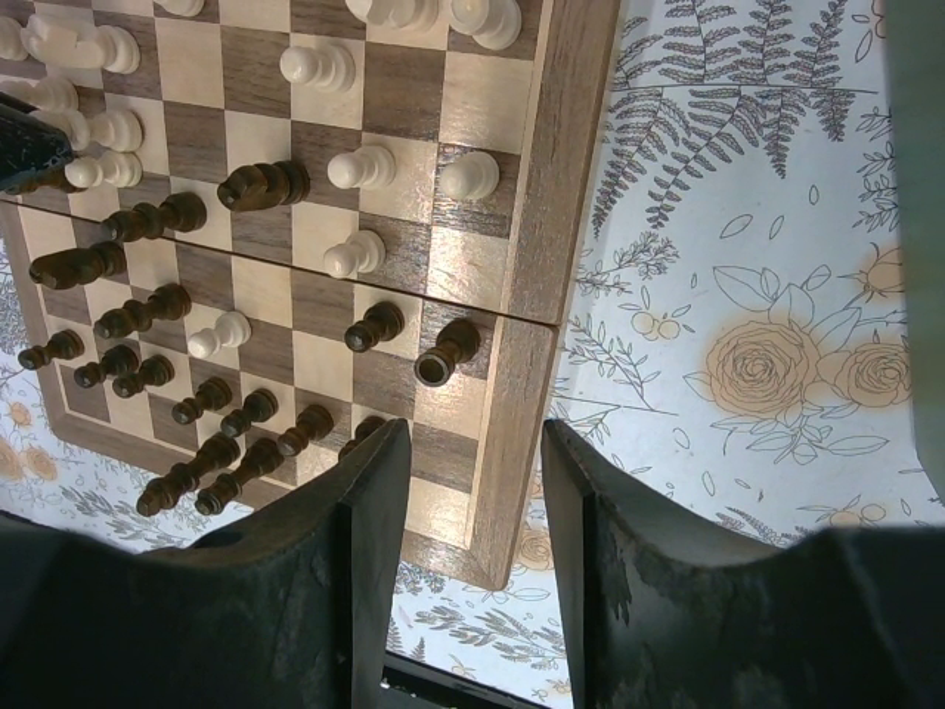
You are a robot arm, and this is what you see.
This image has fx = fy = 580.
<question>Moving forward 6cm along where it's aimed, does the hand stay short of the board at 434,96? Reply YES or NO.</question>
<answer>YES</answer>
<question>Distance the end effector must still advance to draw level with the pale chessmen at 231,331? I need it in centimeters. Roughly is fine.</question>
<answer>About 10cm.</answer>
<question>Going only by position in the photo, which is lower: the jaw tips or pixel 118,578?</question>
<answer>Pixel 118,578 is lower in the photo.</answer>
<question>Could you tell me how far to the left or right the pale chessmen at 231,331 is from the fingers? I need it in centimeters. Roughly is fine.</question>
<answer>I'd say 11cm to the left.</answer>
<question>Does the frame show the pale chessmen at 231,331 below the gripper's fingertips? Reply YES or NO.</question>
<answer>NO.</answer>
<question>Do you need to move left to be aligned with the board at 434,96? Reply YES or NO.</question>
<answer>YES</answer>
